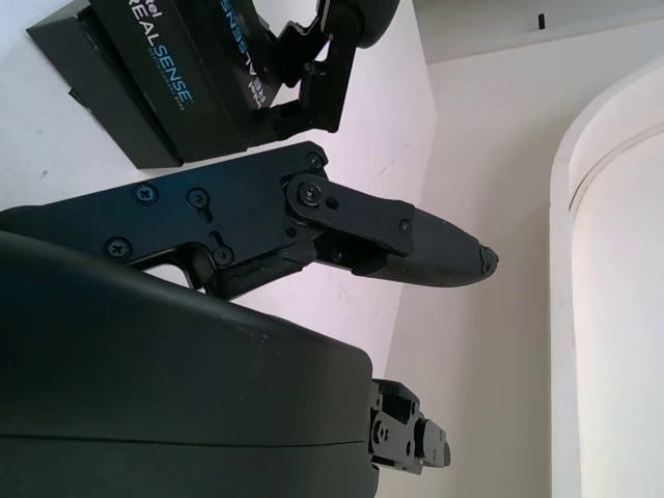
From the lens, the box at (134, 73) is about 21.1 cm away.
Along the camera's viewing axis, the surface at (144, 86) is 21.6 cm out.
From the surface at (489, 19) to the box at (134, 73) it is 115.6 cm.
